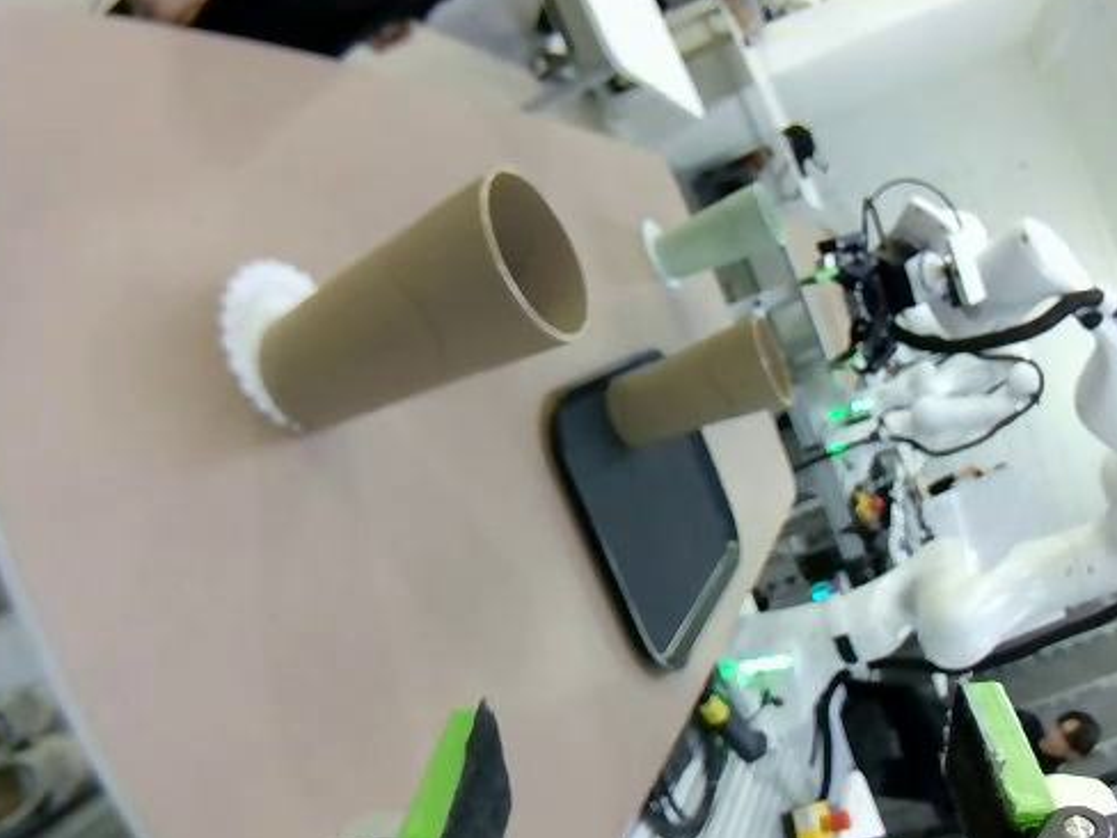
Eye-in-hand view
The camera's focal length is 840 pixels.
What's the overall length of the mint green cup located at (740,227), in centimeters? 17.3 centimeters.
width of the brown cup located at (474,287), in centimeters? 7.1 centimeters.
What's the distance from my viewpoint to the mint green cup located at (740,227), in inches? 40.1 inches.
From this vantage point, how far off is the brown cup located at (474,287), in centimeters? 33.7 centimeters.
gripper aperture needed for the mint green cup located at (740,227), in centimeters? 7.4 centimeters.
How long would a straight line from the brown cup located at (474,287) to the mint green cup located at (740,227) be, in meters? 0.727 meters.
